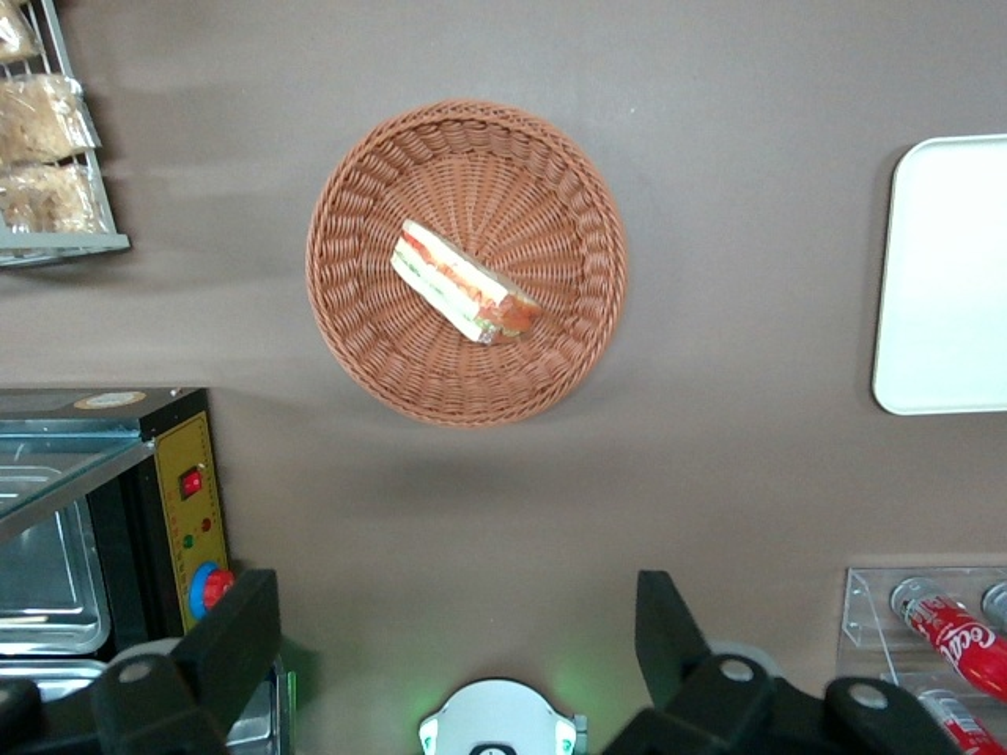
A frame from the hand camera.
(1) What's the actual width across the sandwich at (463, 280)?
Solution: I'd estimate 5.1 cm.
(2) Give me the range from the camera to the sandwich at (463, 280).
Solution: It's roughly 51.4 cm from the lens.
